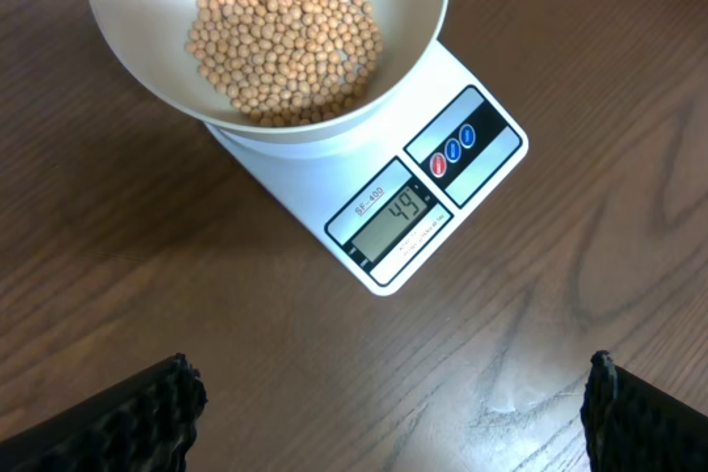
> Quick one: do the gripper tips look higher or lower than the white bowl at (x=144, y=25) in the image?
The gripper tips are lower in the image.
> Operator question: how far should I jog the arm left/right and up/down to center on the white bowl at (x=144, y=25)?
Shift 130 mm left and 74 mm up.
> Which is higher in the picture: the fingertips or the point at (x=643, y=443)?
The fingertips are higher in the picture.
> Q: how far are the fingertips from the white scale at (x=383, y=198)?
The white scale at (x=383, y=198) is 188 mm away.
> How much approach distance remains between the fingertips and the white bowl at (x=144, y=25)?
It's 172 mm.
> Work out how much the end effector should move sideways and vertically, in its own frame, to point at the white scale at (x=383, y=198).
You'd move 8 mm left and 26 mm down.
